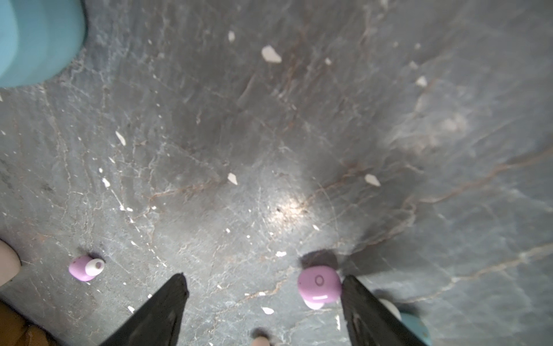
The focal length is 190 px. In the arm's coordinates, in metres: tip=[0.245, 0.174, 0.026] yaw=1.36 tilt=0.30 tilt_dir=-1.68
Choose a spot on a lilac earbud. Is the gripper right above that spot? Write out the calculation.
Lilac earbud: pixel (319, 284)
Where the gripper would land: (271, 255)
Gap right in the image ≈ 0.026 m
Gap up in the image ≈ 0.001 m
Image right, in the arm's axes = (cos(yaw), sin(yaw)) = (cos(1.36), sin(1.36)) = (0.209, 0.978)
Image up, in the arm's axes = (-sin(yaw), cos(yaw)) = (-0.978, 0.209)
Move = gap right * image right + gap up * image up = 0.026 * (0.209, 0.978) + 0.001 * (-0.978, 0.209) = (0.004, 0.026) m
New position = tip + move = (0.245, 0.174) + (0.004, 0.026) = (0.249, 0.200) m
Length of the move = sqrt(0.004^2 + 0.026^2) = 0.026 m
Lined up (within 0.02 m)? 0.026 >= 0.02, so no
